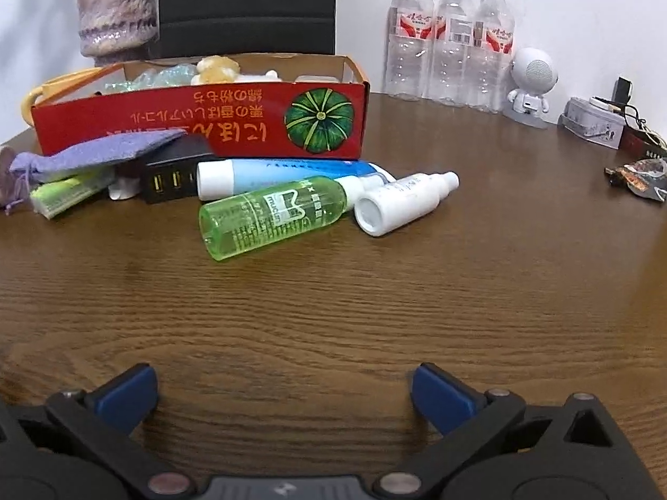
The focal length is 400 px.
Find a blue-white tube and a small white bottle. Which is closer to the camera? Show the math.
Blue-white tube: at (220, 178), depth ≈ 25.8 cm
Small white bottle: at (396, 204), depth ≈ 23.0 cm
Comparison: 23.0 < 25.8
Closer: small white bottle
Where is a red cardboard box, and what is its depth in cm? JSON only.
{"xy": [284, 118], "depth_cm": 31.6}
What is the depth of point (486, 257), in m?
0.23
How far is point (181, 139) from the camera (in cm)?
29.8
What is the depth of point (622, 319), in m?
0.18
